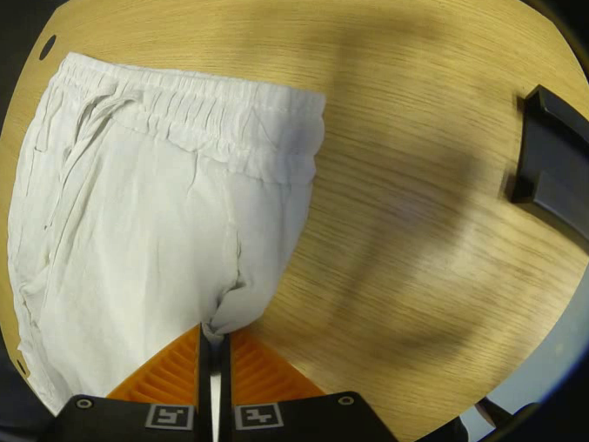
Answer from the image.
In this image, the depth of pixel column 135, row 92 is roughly 15.7 cm.
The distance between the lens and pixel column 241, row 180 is 13.3 cm.
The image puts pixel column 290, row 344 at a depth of 13.6 cm.
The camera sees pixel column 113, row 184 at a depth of 16.1 cm.
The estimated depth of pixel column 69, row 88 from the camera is 18.6 cm.
